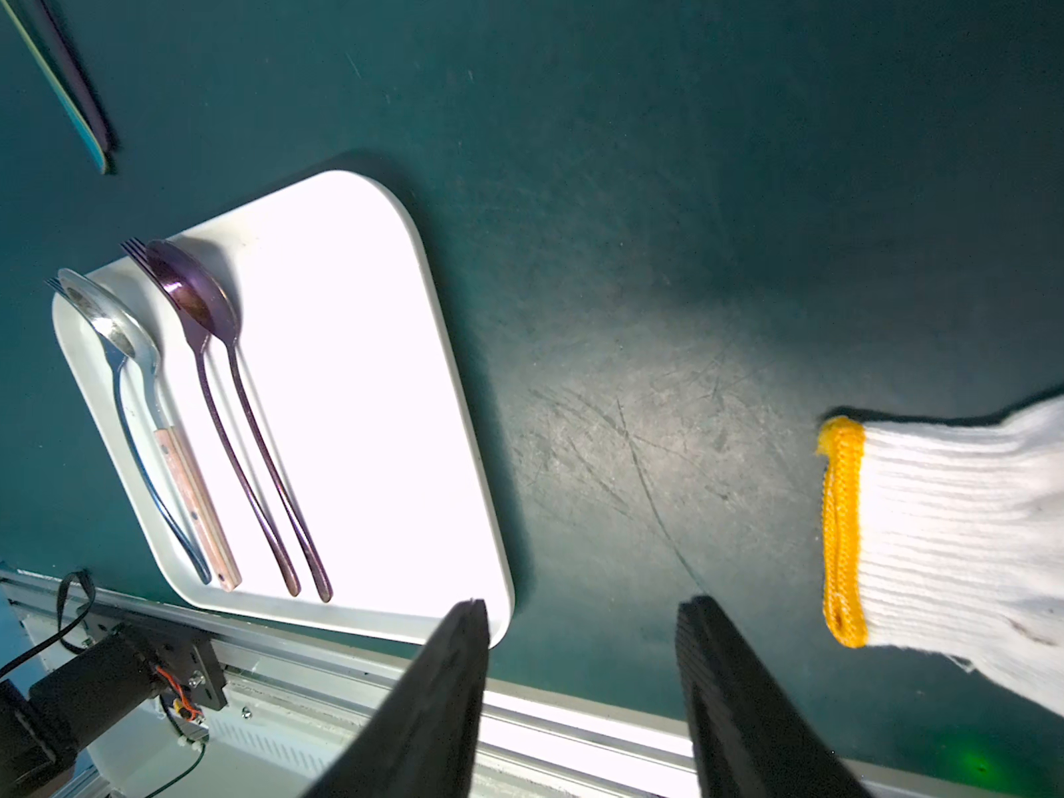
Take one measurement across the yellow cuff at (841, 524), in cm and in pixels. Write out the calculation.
Real span ≈ 7.8 cm
Edges: (840, 416), (843, 645)
Span in the image = √((843 - 840)² + (645 - 416)²) = 229 px
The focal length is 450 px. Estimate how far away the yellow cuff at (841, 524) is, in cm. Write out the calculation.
Distance = focal length × real span / span in the image = 450 × 7.8 / 229 = 15.3 cm
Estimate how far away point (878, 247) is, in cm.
13.5
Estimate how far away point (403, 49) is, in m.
0.171
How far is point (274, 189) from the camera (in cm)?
21.2
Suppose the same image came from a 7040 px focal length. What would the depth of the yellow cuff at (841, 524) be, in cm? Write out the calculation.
Distance = focal length × real span / span in the image = 7040 × 7.8 / 229 = 239.8 cm
